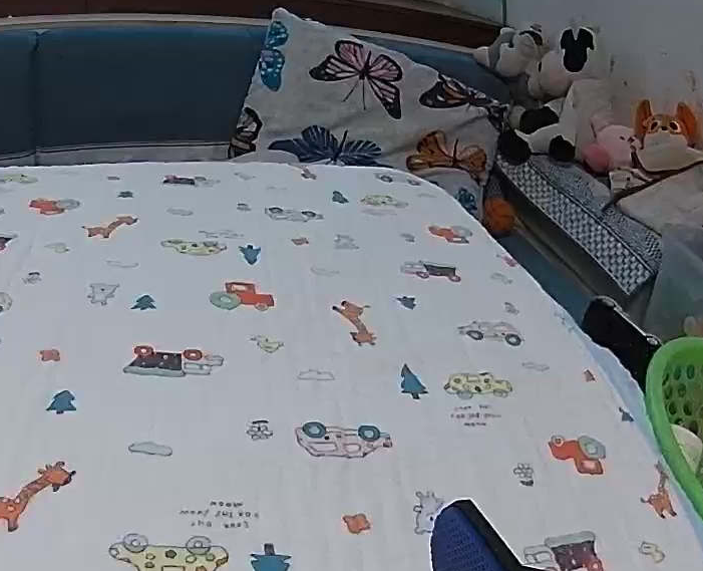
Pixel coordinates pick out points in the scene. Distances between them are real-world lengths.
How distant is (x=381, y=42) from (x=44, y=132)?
85.5cm

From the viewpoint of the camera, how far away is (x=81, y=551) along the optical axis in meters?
0.232

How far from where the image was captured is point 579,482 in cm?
33.9

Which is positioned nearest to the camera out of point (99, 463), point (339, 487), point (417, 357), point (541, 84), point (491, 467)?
point (99, 463)

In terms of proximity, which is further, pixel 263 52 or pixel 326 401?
pixel 263 52

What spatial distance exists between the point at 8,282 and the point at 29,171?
0.225 metres

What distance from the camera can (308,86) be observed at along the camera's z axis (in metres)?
1.254

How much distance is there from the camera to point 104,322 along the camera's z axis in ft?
1.225

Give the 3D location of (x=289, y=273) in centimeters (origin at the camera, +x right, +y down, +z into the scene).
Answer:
(-4.7, -0.9, 47.1)

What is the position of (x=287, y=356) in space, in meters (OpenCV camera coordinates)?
(-0.040, 0.044, 0.382)

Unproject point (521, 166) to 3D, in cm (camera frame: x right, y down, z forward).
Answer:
(42.2, -28.5, 144.1)

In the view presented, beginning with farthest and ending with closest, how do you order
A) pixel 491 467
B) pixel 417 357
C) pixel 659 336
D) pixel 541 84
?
pixel 541 84 → pixel 659 336 → pixel 417 357 → pixel 491 467

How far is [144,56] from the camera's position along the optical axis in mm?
1216

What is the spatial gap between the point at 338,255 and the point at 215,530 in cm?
29.2

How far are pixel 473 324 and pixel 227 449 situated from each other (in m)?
0.229

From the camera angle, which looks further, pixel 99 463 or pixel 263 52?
pixel 263 52

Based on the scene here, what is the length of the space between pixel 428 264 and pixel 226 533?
0.324 meters

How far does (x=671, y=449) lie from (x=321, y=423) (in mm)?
245

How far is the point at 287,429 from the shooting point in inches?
12.88

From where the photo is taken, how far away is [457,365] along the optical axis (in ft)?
1.354

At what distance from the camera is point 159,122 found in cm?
126.9

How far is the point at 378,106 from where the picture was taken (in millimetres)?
1298

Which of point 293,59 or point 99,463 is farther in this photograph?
point 293,59
